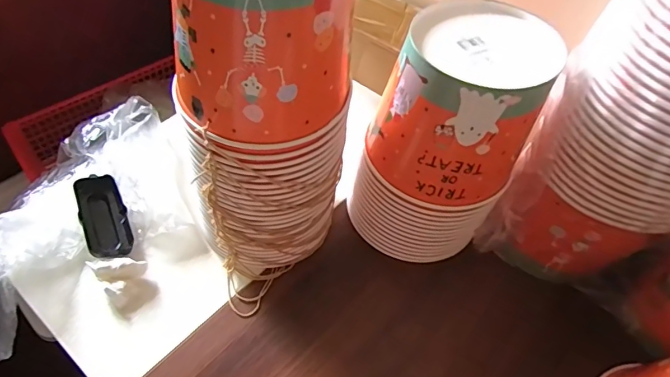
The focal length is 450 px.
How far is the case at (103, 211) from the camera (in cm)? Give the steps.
Endpoints: (93, 175), (113, 258)
Physical span ≈ 10.3 cm
Apparent span = sqrt((113 - 93)^2 + (258 - 175)^2) = 85 px
Depth = focal length * physical span / apparent span = 450 * 10.3 / 85 = 54.5 cm
